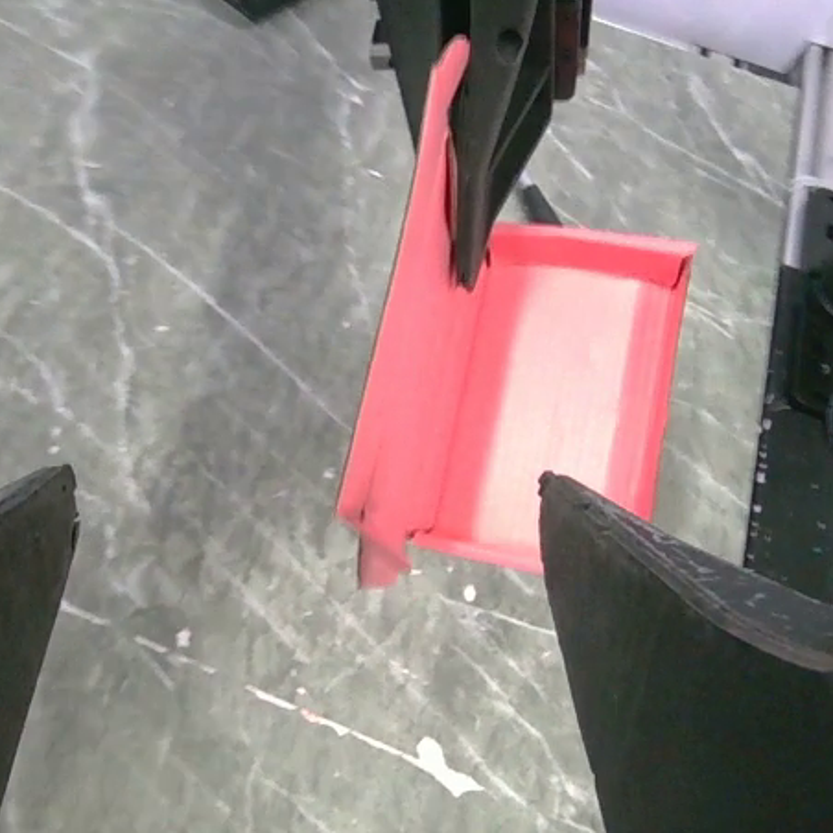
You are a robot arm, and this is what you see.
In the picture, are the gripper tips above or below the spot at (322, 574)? above
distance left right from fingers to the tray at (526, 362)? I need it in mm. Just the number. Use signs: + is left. -79
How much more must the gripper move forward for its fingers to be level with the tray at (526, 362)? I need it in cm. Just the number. 12.9
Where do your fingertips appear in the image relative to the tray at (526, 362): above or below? below
